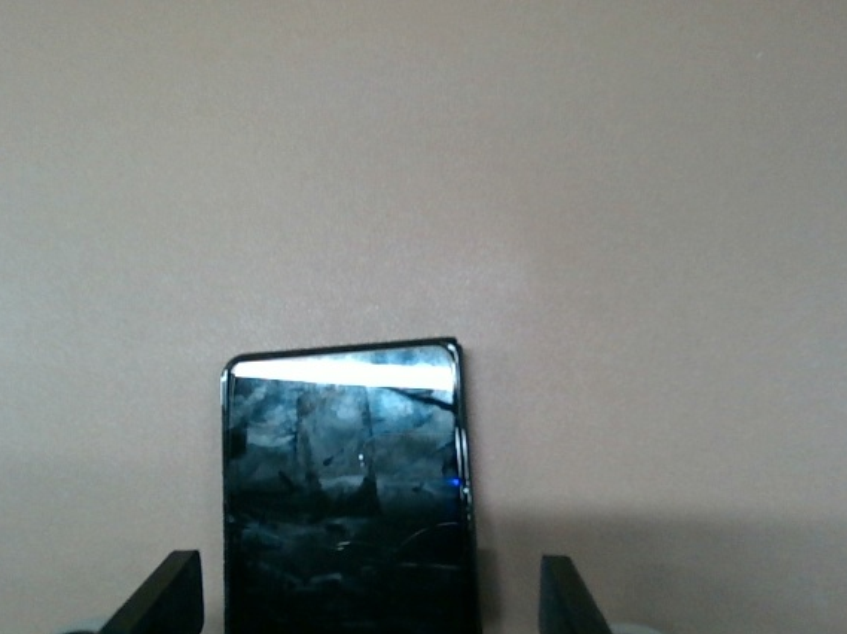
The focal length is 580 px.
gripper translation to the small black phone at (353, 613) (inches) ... left 0.3 / down 0.5 / back 0.1
